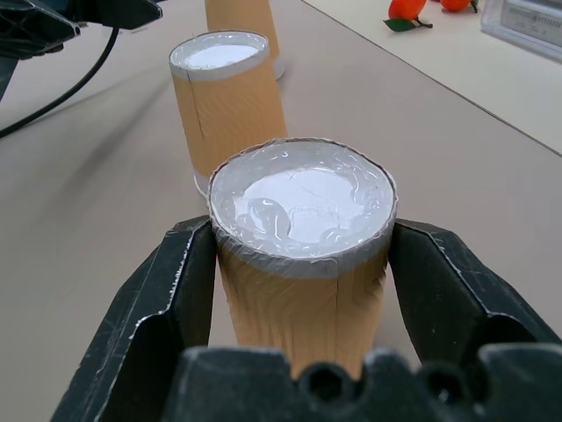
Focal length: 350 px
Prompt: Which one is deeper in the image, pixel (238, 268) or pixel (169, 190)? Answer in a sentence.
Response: Seen from the camera, of pixel (169, 190) and pixel (238, 268) the further one is pixel (169, 190).

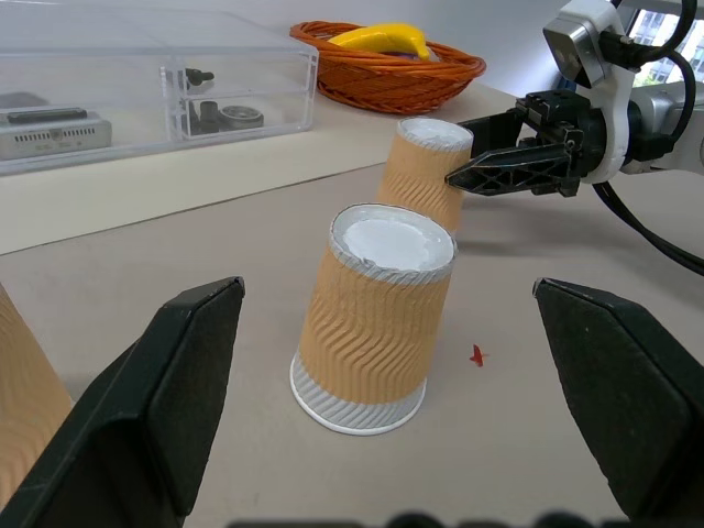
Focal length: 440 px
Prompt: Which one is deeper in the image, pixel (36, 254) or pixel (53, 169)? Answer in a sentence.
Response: Seen from the camera, of pixel (53, 169) and pixel (36, 254) the further one is pixel (53, 169).

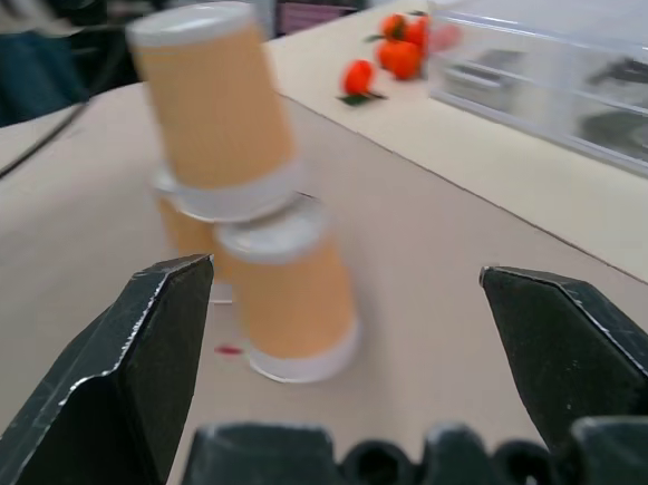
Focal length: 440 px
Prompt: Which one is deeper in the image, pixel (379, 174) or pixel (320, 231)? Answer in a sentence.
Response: Seen from the camera, of pixel (320, 231) and pixel (379, 174) the further one is pixel (379, 174).

